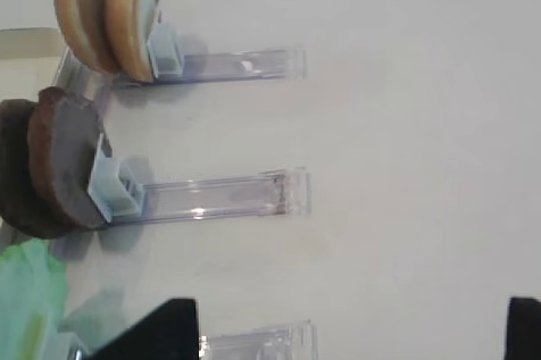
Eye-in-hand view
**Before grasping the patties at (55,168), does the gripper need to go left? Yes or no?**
yes

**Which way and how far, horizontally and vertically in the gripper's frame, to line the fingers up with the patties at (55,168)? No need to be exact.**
left by 17 centimeters; down by 2 centimeters

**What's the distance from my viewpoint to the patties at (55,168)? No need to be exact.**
32 centimeters

